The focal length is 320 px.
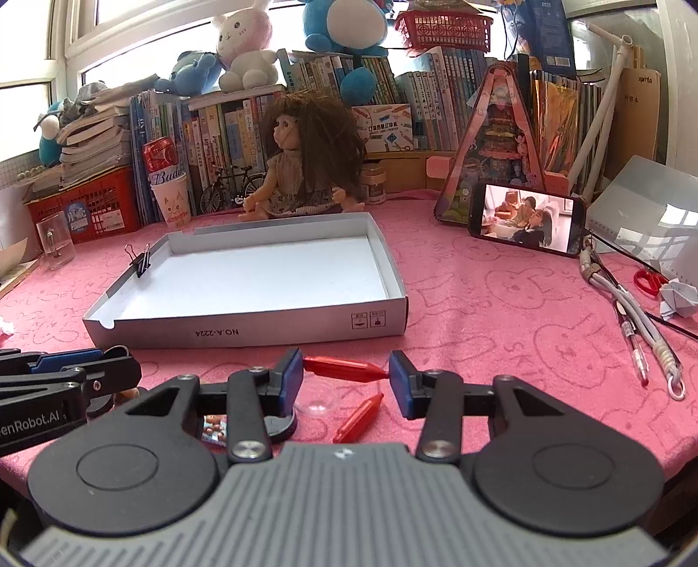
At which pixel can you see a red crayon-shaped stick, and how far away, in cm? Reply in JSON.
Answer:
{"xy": [343, 367], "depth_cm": 14.3}

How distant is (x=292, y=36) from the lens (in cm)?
60.2

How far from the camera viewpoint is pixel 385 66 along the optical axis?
0.579 m

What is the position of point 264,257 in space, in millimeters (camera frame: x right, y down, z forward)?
(-102, -26, 405)

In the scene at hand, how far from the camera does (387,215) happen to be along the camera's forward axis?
53.1cm

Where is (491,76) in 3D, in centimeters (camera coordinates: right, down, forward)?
(19.9, -27.4, 34.7)

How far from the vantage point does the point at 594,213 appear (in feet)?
1.484

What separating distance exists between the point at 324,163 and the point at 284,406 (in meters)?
0.469

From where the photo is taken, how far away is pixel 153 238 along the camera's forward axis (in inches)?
21.35

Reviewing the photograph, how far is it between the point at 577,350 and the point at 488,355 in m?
0.084

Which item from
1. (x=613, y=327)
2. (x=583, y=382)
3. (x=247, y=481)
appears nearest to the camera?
(x=247, y=481)

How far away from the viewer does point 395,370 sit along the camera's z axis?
118 millimetres

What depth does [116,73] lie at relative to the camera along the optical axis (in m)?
0.644

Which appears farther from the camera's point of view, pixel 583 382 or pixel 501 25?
pixel 501 25

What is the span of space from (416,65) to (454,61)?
0.281 ft

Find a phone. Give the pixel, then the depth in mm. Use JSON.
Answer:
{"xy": [528, 222], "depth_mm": 387}

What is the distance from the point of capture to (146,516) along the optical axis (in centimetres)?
3.3

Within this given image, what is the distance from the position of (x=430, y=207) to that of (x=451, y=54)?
350mm

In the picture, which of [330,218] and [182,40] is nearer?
[330,218]
